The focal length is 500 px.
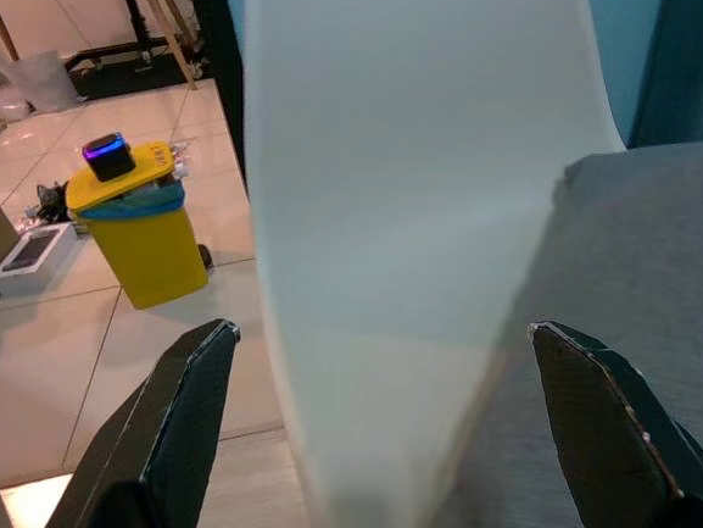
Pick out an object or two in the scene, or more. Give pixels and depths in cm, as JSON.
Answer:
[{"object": "pillow", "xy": [654, 285], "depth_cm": 29.3}]

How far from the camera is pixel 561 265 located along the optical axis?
37.3cm

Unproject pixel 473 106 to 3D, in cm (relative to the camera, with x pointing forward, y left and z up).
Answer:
(42.6, -10.4, 13.4)

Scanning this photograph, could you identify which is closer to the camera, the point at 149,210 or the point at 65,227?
the point at 149,210

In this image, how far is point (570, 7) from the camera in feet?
1.329

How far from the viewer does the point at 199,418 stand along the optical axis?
0.085 metres

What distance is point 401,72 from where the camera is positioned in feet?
1.316

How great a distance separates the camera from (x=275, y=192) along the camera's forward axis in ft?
1.321

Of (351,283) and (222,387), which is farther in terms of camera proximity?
(351,283)

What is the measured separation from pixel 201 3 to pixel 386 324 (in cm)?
30.9

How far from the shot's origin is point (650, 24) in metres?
0.460

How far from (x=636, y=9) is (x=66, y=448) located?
3.210 ft

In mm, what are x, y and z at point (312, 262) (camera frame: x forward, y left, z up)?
(413, 32, 1)

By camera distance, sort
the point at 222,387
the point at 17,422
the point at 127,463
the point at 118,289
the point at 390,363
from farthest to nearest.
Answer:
the point at 118,289
the point at 17,422
the point at 390,363
the point at 222,387
the point at 127,463

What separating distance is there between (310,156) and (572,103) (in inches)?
9.31

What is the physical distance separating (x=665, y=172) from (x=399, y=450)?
0.282 metres

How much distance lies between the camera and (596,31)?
17.74 inches

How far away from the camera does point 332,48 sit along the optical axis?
38.0 cm
